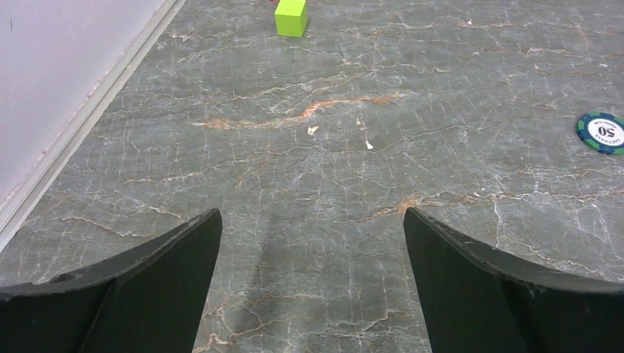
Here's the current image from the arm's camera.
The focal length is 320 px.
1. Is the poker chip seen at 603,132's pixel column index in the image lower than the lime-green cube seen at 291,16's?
no
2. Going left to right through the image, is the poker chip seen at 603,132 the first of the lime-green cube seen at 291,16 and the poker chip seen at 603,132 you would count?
no
